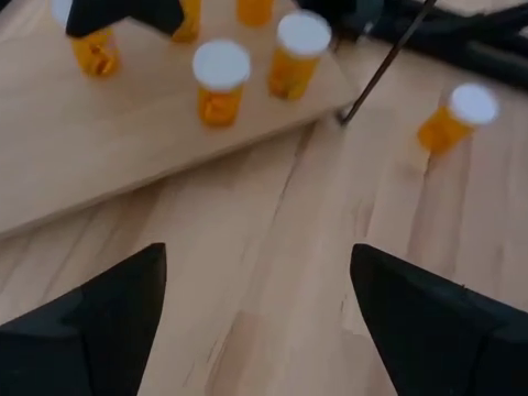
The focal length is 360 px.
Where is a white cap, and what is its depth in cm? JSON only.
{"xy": [221, 58], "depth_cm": 27.9}
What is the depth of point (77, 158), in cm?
30.8
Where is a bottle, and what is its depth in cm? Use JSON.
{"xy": [468, 111], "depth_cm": 34.0}
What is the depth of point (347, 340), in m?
0.315
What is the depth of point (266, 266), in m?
0.335
